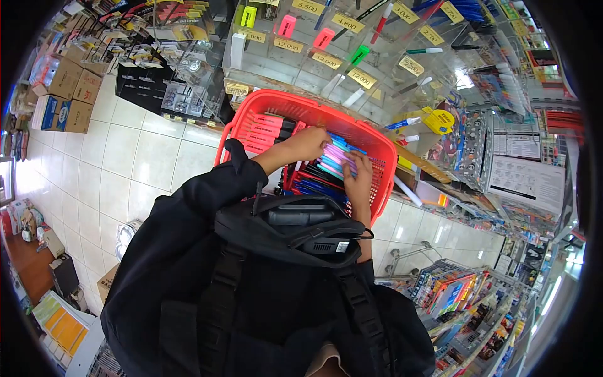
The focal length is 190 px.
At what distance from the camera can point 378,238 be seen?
1586 millimetres

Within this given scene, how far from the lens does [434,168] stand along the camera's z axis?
49.9cm

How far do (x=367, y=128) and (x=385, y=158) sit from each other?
0.12 meters

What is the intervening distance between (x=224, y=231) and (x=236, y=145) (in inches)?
6.90

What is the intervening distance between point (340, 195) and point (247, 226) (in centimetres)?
33.9

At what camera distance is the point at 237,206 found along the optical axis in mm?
275

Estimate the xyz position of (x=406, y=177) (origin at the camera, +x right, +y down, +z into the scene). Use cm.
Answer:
(71.7, -7.6, 110.8)

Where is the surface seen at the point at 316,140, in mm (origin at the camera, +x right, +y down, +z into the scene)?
(46, -102, 399)

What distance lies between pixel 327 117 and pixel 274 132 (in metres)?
0.15

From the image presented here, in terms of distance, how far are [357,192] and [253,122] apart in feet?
1.03

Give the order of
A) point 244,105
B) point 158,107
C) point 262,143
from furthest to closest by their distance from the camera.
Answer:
point 158,107 > point 262,143 > point 244,105

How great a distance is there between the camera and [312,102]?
0.37m

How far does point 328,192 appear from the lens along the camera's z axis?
52.8 centimetres

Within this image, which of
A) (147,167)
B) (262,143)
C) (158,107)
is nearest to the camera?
(262,143)

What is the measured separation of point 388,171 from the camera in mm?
456

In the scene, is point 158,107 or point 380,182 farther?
point 158,107

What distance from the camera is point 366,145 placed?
516 mm

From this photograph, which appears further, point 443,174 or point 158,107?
point 158,107

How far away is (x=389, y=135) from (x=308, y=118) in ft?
0.73

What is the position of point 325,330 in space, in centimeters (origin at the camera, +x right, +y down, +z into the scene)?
(3.2, 14.7, 16.1)

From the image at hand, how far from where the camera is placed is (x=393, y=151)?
432mm

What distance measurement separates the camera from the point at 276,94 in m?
0.35

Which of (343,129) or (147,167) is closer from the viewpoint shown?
(343,129)
